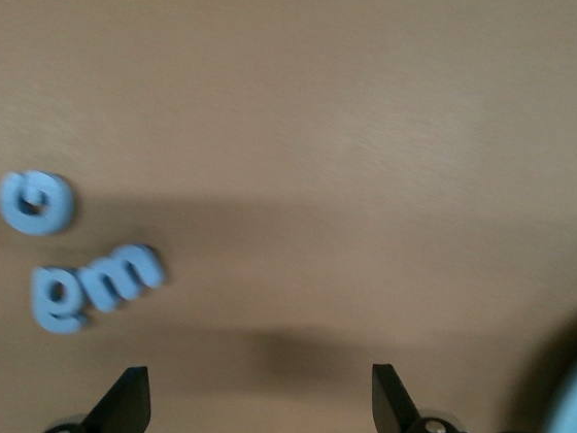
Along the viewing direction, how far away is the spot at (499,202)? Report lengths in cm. ~20.3 cm
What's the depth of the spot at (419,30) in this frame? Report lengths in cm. ~19.6 cm
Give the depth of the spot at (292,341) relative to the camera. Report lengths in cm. ~20.7 cm
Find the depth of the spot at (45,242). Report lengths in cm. ~20.4 cm
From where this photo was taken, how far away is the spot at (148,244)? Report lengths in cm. ~20.4 cm
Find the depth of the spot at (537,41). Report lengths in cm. ~19.7 cm
